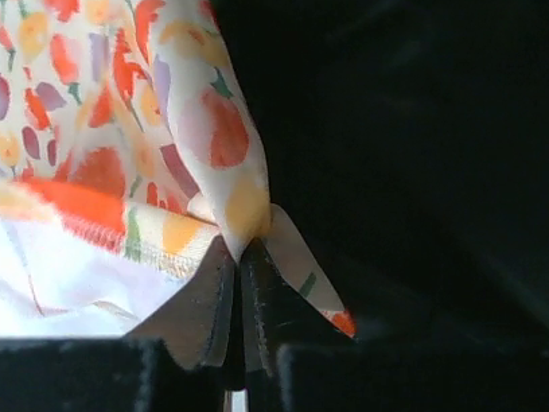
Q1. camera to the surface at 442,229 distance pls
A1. Estimated at 28.3 cm.

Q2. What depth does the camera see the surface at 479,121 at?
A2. That's 27.6 cm.

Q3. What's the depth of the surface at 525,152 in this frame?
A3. Estimated at 26.3 cm.

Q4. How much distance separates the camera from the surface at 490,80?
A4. It's roughly 27.3 cm from the lens.

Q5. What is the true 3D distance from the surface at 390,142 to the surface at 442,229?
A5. Looks like 5.6 cm.

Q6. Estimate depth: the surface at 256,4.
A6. It's about 28.2 cm away.

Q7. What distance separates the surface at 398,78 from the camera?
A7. 30.0 cm or so.

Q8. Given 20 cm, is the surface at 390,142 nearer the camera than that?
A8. no

